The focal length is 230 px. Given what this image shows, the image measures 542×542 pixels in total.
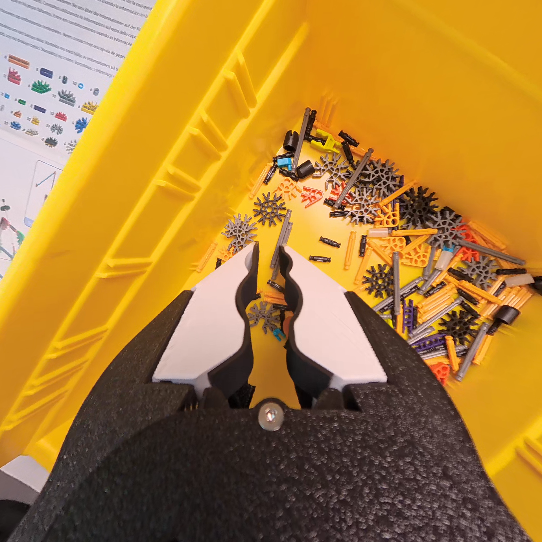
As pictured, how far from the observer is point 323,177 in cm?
15.1

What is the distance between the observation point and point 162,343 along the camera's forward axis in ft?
0.241

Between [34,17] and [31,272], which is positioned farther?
[34,17]

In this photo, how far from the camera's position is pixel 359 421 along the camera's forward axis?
0.051m

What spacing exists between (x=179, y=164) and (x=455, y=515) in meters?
0.121

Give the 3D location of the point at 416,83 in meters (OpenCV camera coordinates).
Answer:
(0.059, -0.076, 0.092)

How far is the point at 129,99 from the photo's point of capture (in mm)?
63

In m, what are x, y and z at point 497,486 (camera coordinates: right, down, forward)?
(0.104, 0.099, 0.104)

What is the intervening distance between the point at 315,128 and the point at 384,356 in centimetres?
14.3

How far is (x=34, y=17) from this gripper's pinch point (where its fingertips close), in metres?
0.241

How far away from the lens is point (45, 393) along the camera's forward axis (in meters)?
0.117

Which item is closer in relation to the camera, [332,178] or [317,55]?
[317,55]

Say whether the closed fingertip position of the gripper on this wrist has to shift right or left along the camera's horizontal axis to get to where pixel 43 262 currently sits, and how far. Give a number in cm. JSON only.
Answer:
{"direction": "left", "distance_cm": 7.4}

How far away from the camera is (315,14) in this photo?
0.307ft

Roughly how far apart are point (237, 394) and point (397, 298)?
13.3 cm

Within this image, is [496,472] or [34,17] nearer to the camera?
[496,472]

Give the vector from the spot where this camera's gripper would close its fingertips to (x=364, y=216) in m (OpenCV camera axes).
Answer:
(0.059, -0.020, -0.009)

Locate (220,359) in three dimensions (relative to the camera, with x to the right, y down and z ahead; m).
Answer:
(-0.015, 0.026, 0.068)

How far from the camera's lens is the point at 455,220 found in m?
0.138

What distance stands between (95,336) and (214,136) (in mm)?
117

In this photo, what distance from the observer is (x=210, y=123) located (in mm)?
89

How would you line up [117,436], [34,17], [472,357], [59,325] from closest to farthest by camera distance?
[117,436], [59,325], [472,357], [34,17]

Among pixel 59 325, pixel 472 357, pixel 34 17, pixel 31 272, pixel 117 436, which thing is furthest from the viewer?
pixel 34 17

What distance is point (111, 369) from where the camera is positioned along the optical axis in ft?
0.215

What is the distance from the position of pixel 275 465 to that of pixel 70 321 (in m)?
0.105

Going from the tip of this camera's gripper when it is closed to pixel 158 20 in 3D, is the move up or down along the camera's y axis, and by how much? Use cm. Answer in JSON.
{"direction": "up", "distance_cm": 4.9}

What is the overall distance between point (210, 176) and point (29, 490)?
33.1 centimetres
